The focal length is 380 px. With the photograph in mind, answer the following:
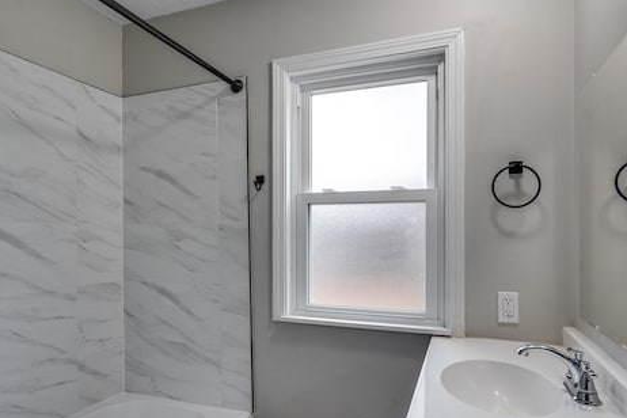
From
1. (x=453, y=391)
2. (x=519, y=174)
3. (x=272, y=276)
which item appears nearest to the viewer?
(x=453, y=391)

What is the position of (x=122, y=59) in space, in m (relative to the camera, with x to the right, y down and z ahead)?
(-1.13, -0.88, 2.27)

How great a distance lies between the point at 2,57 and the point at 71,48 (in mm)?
375

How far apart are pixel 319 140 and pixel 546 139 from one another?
99cm

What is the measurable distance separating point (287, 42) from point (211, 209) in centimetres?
92

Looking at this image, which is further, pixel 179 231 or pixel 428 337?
pixel 179 231

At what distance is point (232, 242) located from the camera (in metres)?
1.96

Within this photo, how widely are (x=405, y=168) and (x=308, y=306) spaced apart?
2.68ft

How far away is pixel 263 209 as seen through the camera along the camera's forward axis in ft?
6.28

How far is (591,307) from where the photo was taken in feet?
4.20

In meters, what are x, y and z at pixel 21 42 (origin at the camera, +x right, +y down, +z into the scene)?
(-1.35, -0.76, 1.76)

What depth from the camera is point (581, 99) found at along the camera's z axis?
4.73 feet

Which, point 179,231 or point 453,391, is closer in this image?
point 453,391

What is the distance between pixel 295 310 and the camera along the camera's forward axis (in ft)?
6.20

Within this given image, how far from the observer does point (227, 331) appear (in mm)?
1945

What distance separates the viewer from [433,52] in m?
1.70

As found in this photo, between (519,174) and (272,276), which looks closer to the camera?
(519,174)

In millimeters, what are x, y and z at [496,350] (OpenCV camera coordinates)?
(675, 529, 1394)

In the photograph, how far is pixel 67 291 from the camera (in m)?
1.86

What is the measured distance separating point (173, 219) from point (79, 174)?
1.71 feet

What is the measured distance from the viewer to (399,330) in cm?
164

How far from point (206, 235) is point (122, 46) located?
126 cm

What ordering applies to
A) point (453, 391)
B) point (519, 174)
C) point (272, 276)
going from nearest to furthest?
point (453, 391)
point (519, 174)
point (272, 276)
